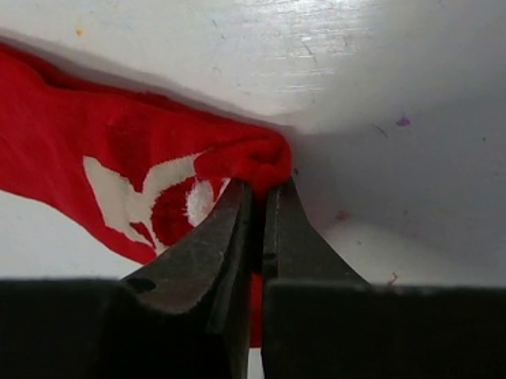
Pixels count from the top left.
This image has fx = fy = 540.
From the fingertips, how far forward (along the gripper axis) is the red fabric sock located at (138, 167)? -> 12 mm.
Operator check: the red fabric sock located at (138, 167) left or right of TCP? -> Left.
